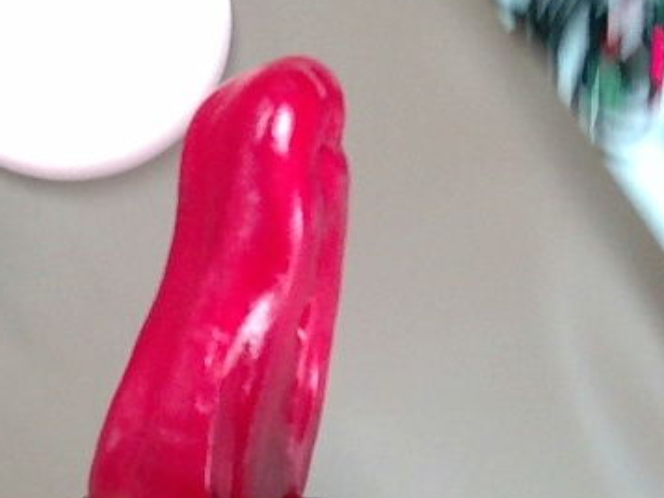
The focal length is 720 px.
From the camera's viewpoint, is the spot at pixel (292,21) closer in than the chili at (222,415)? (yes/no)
No.
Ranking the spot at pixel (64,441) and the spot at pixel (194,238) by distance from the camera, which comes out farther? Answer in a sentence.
The spot at pixel (64,441) lies farther out.
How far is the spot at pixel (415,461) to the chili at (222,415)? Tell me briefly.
Around 0.392 meters, point to point.
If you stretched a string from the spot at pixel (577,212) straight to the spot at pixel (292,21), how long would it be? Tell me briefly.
Somewhere around 0.230 meters.
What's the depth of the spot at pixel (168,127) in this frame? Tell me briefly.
Around 0.430 meters.
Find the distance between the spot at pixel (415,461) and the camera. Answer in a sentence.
That's 0.479 meters.
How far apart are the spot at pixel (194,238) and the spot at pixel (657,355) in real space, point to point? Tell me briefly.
Estimated: 0.480 meters.
